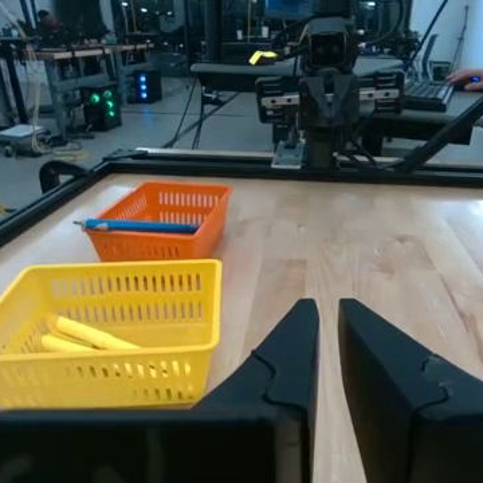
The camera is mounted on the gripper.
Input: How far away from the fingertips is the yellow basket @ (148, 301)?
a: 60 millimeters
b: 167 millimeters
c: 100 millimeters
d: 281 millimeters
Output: d: 281 millimeters
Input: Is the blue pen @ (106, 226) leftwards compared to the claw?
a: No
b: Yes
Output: b: Yes
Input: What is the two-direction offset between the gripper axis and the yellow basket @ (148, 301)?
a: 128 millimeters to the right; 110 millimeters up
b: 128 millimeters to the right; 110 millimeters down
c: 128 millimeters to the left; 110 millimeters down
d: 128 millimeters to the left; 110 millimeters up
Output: c: 128 millimeters to the left; 110 millimeters down
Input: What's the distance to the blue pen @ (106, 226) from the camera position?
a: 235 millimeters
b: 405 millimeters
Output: b: 405 millimeters
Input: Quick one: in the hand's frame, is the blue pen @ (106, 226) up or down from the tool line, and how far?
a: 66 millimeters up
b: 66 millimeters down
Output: b: 66 millimeters down
